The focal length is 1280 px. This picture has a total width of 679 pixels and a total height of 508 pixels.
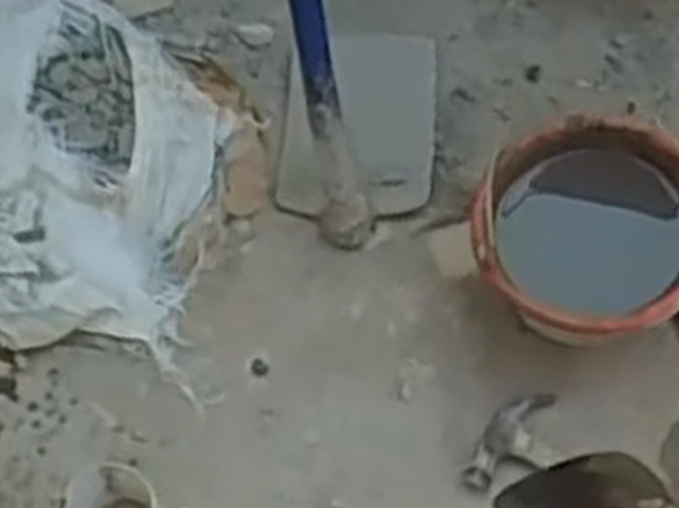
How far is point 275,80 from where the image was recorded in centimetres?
158.3

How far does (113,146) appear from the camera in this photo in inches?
58.76

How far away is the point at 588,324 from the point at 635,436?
0.634 ft

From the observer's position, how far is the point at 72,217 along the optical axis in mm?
1447

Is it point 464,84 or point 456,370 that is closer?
point 456,370

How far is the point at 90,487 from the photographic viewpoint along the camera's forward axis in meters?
1.356

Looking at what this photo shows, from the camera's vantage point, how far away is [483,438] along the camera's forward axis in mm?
1358

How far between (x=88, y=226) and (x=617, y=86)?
2.124 feet

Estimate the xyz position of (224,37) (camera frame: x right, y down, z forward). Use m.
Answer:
(-0.145, -0.274, 1.657)

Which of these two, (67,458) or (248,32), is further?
(248,32)

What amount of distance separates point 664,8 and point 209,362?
2.318 feet

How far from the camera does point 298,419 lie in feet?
4.594

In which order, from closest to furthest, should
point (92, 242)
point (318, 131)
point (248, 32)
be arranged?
point (318, 131), point (92, 242), point (248, 32)

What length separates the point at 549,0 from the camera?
1.613 m

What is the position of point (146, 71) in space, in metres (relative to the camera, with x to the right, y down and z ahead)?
(-0.225, -0.213, 1.523)

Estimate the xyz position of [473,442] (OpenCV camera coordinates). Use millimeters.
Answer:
(145, 204, 1366)

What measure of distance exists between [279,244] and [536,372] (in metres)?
0.337

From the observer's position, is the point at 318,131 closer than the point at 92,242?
Yes

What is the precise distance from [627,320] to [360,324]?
326 millimetres

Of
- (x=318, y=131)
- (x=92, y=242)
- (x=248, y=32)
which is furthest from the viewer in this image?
(x=248, y=32)

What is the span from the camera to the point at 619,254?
1.563 meters

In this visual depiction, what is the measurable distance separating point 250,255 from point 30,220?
0.249 m

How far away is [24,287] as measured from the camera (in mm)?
1417
